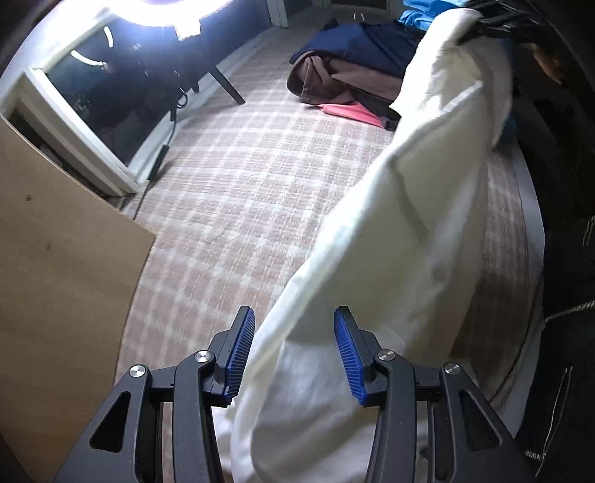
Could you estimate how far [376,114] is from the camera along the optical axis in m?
0.31

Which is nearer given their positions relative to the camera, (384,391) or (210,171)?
(384,391)

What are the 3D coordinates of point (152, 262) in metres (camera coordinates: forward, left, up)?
(0.302, 0.214, -0.018)

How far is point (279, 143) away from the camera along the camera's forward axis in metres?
0.34

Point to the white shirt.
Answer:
[409,222]

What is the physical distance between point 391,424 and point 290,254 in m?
0.24

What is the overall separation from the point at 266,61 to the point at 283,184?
1.443 feet

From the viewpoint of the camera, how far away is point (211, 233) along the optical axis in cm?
30.2

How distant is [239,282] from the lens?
276 mm

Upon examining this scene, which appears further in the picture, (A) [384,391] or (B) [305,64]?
(B) [305,64]

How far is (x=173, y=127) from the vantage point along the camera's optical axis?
0.40m

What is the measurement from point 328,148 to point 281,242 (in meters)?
0.17

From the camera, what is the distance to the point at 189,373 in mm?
57

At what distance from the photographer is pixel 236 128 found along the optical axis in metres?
0.36

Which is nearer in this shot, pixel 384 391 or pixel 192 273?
pixel 384 391

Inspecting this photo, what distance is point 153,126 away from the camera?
1.249ft

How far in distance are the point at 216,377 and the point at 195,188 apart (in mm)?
331

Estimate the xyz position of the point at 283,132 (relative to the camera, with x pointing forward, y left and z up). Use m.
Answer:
(0.344, 0.015, 0.196)
